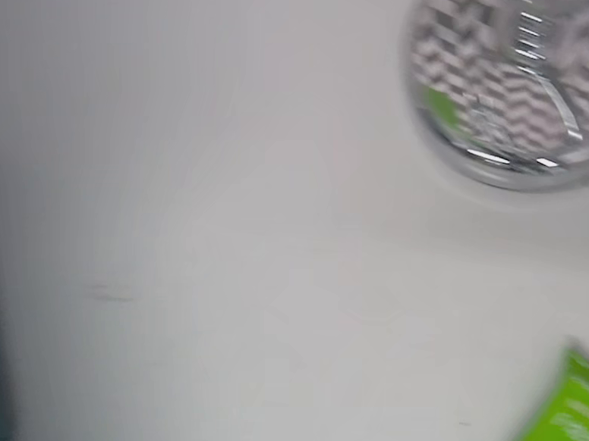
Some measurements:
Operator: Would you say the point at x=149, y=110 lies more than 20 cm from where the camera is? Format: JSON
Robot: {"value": true}
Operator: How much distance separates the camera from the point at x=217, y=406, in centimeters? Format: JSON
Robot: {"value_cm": 27.5}
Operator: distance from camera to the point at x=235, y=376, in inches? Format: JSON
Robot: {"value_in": 10.9}
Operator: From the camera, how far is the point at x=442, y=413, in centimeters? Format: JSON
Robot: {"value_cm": 23.9}
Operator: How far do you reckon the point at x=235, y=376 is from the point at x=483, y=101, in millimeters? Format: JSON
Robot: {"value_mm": 186}
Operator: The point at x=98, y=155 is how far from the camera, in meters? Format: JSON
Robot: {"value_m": 0.344}
